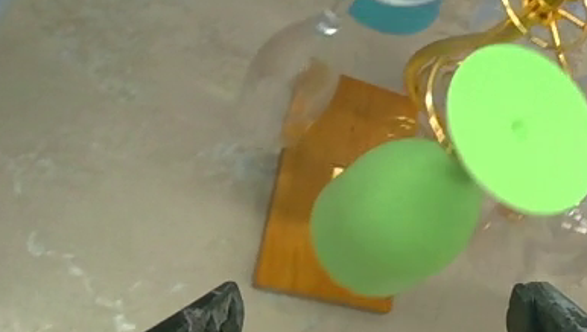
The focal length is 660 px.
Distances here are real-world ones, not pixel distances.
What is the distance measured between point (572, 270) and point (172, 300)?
39.7cm

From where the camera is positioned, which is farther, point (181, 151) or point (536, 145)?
point (181, 151)

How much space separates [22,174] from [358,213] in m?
0.318

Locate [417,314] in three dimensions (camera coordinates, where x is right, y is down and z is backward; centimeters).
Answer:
(11.4, 13.6, -58.7)

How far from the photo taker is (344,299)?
55.7 centimetres

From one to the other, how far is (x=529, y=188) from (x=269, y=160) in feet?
1.223

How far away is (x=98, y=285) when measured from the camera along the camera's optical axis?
53.4 cm

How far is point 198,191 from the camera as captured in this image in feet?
1.897

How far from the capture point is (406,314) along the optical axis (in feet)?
1.919

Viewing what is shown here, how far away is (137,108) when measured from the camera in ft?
1.938

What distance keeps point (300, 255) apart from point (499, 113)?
32.7 centimetres

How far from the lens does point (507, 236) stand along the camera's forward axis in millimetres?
637

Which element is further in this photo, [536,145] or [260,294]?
[260,294]

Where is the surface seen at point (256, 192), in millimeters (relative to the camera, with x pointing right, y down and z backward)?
(-30, 24, -590)

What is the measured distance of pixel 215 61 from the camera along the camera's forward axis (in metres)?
0.623

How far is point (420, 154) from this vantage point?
31.9cm

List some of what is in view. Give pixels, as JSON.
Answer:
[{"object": "green glass", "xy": [394, 215]}]

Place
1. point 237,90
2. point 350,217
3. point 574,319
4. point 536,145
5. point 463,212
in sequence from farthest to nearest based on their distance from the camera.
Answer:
point 237,90, point 350,217, point 463,212, point 536,145, point 574,319
